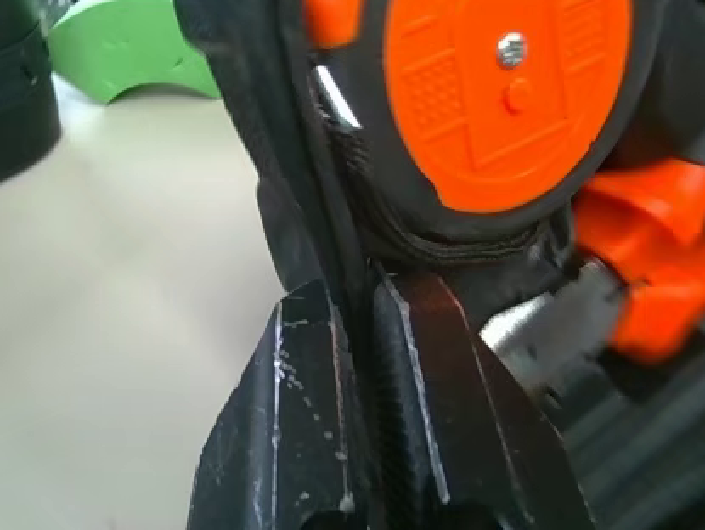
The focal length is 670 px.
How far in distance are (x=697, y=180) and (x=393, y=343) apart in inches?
2.64

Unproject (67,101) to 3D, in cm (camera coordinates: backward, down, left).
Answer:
(-35.0, -8.9, 15.5)

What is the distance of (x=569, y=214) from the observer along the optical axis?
0.11 metres

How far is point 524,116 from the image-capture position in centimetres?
8.9

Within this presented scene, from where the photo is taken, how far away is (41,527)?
6.71 inches

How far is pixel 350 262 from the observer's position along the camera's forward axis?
8.5 centimetres

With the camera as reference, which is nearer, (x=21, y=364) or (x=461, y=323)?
(x=461, y=323)

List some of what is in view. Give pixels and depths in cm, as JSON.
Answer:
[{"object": "orange round tape measure", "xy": [503, 41], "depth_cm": 8.4}]

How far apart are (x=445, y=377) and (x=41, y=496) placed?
0.15m

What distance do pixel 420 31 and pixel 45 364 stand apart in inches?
7.16

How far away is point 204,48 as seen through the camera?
0.08 meters

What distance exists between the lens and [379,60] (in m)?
0.08

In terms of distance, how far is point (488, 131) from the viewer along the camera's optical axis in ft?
0.29

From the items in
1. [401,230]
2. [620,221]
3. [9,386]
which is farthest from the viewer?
[9,386]

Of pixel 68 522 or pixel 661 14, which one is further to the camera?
pixel 68 522

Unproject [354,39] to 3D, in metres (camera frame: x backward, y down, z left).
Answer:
(-0.076, -0.026, 0.000)

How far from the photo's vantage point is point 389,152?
83mm

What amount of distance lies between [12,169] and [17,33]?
0.06m
